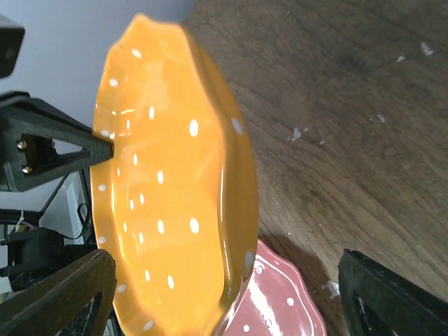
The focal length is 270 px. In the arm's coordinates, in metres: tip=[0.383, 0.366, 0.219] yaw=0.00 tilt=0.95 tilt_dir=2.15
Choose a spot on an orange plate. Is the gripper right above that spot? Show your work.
Orange plate: pixel (175, 192)
Where the gripper would land: (359, 260)
Error right in the picture ~ -0.050 m
Error up in the picture ~ 0.036 m
Picture right, in the arm's axes = (cos(yaw), sin(yaw)) = (cos(0.00), sin(0.00)) = (1.000, 0.000)
Picture up, in the arm's axes = (-sin(yaw), cos(yaw)) = (0.000, 1.000)
Move = error right * picture right + error up * picture up = -0.050 * (1.000, 0.000) + 0.036 * (0.000, 1.000) = (-0.050, 0.036) m
Goal = tip + move = (0.383, 0.366) + (-0.050, 0.036) = (0.333, 0.402) m
Length of the move = sqrt((-0.050)**2 + 0.036**2) = 0.062 m
Lined up (within 0.02 m)? 0.062 >= 0.02, so no
